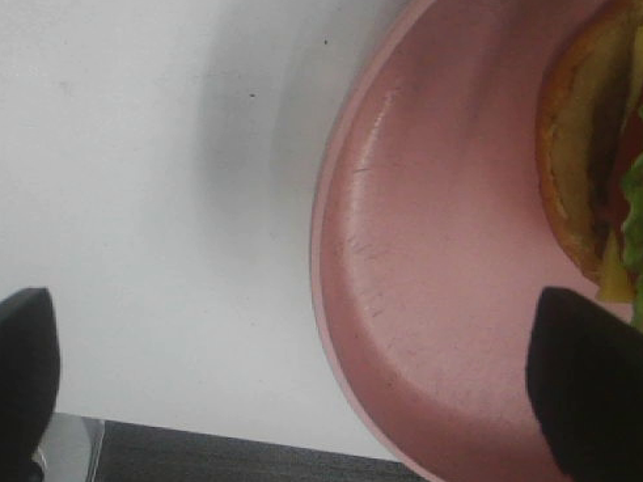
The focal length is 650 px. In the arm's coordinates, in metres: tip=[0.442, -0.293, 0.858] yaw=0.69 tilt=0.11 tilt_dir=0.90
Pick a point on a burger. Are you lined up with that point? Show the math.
Burger: at (624, 105)
Going straight down, the gripper lands at: (252, 163)
Error right in the picture ≈ 0.101 m
Error up in the picture ≈ 0.026 m
Picture right, in the arm's axes = (cos(yaw), sin(yaw)) = (cos(0.69), sin(0.69)) = (0.771, 0.637)
Picture up, in the arm's axes = (-sin(yaw), cos(yaw)) = (-0.637, 0.771)
Move = error right × picture right + error up × picture up = 0.101 × (0.771, 0.637) + 0.026 × (-0.637, 0.771) = (0.061, 0.084) m
Goal = tip + move = (0.442, -0.293) + (0.061, 0.084) = (0.503, -0.209) m
Distance to move = √(0.061² + 0.084²) = 0.104 m
Lined up (within 0.02 m)? 0.104 ≥ 0.02, so no
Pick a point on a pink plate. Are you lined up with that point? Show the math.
Pink plate: at (435, 250)
Going straight down, the gripper lands at: (252, 163)
Error right in the picture ≈ 0.061 m
Error up in the picture ≈ -0.031 m
Picture right, in the arm's axes = (cos(yaw), sin(yaw)) = (cos(0.69), sin(0.69)) = (0.771, 0.637)
Picture up, in the arm's axes = (-sin(yaw), cos(yaw)) = (-0.637, 0.771)
Move = error right × picture right + error up × picture up = 0.061 × (0.771, 0.637) + (-0.031) × (-0.637, 0.771) = (0.067, 0.015) m
Goal = tip + move = (0.442, -0.293) + (0.067, 0.015) = (0.509, -0.278) m
Distance to move = √(0.067² + 0.015²) = 0.069 m
Lined up (within 0.02 m)? 0.069 ≥ 0.02, so no
